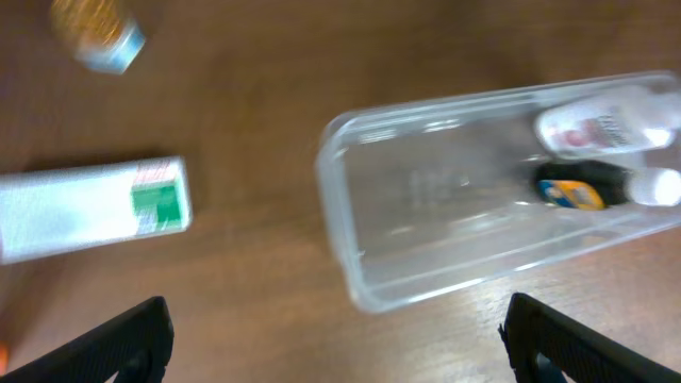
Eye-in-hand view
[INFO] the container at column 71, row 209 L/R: Left.
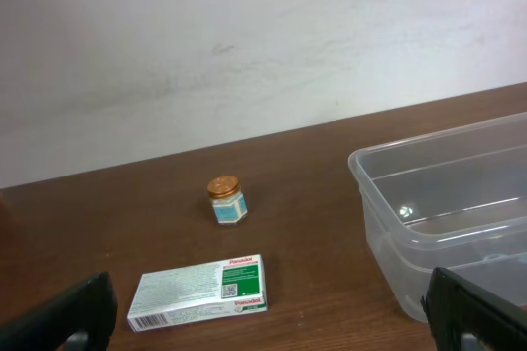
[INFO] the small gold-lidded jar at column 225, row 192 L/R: Left.
